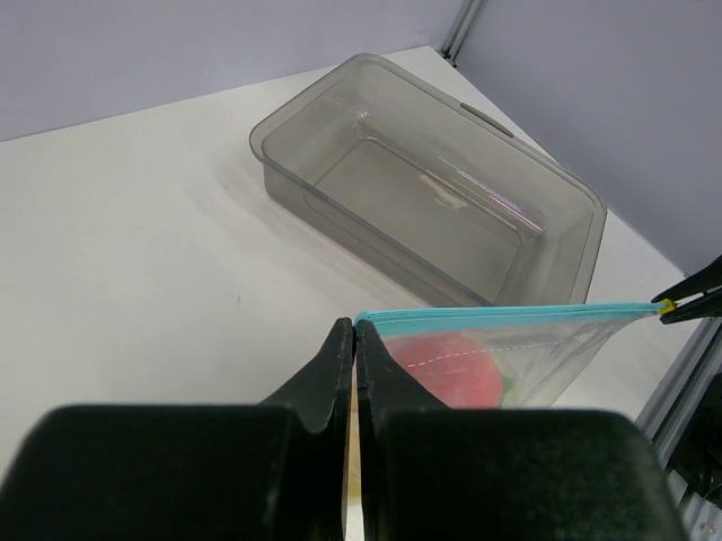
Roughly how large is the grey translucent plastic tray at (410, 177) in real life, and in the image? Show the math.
Real span ≈ 42.1 cm
Opposite edges: (292, 99), (586, 295)
Span in the image = sqrt((586 - 292)^2 + (295 - 99)^2) = 353 px
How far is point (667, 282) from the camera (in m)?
0.709
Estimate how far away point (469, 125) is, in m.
0.644
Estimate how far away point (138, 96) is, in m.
0.557
